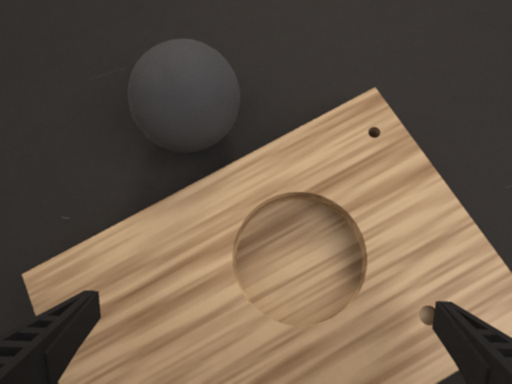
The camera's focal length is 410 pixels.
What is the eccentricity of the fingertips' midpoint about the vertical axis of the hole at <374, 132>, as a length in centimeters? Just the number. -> 7.6
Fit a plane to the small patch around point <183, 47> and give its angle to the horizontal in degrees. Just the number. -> 27
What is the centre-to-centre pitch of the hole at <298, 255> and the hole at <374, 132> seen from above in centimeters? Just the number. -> 5.5
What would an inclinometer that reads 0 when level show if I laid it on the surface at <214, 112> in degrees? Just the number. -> 62
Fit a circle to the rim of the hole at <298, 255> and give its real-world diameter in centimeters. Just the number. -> 4.7
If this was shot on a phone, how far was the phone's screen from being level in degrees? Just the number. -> 18
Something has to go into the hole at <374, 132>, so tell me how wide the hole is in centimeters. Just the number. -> 0.5
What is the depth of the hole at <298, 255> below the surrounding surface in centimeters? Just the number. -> 1.0
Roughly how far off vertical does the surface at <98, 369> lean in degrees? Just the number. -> 90
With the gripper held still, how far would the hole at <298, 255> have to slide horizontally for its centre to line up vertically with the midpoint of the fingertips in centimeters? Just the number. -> 2.1
